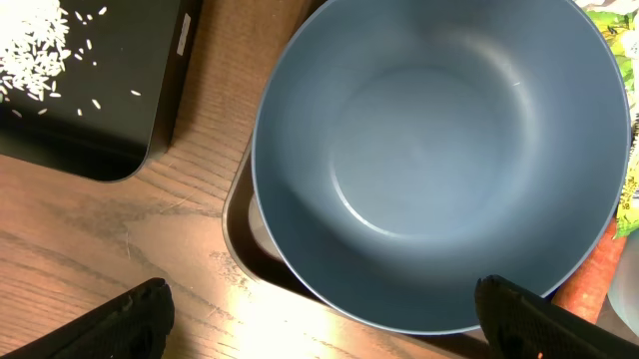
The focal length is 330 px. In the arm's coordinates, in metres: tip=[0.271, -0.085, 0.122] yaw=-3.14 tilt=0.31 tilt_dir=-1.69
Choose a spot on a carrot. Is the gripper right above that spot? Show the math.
Carrot: pixel (580, 297)
Where the gripper would land: (313, 205)
Gap right in the image ≈ 0.180 m
Gap up in the image ≈ -0.061 m
Image right, in the arm's axes = (cos(yaw), sin(yaw)) = (cos(-3.14), sin(-3.14)) = (-1.000, -0.002)
Image up, in the arm's axes = (-sin(yaw), cos(yaw)) = (0.002, -1.000)
Move = gap right * image right + gap up * image up = 0.180 * (-1.000, -0.002) + (-0.061) * (0.002, -1.000) = (-0.180, 0.061) m
Goal = tip + move = (0.271, -0.085) + (-0.180, 0.061) = (0.091, -0.024) m
Distance to move = sqrt((-0.180)^2 + 0.061^2) = 0.190 m
Lined up (within 0.02 m)? 0.190 >= 0.02, so no
